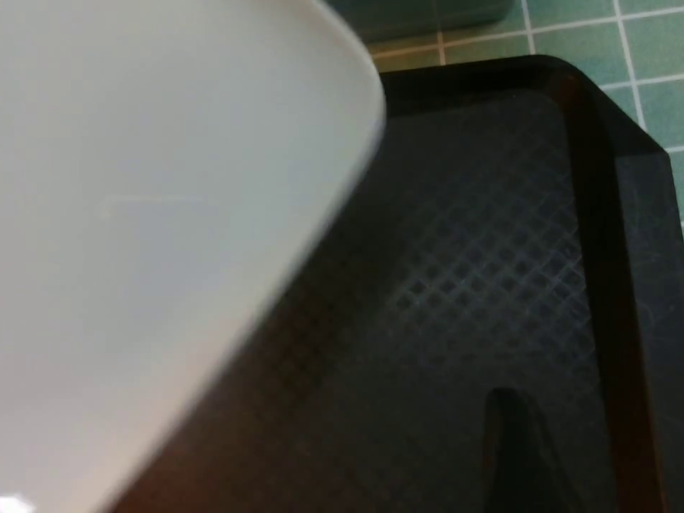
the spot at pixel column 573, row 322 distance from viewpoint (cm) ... 31
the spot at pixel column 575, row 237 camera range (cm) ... 32
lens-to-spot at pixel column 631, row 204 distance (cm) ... 29
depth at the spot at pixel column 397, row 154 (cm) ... 35
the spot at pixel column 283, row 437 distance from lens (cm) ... 32
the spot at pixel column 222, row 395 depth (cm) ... 33
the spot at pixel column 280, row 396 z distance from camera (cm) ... 32
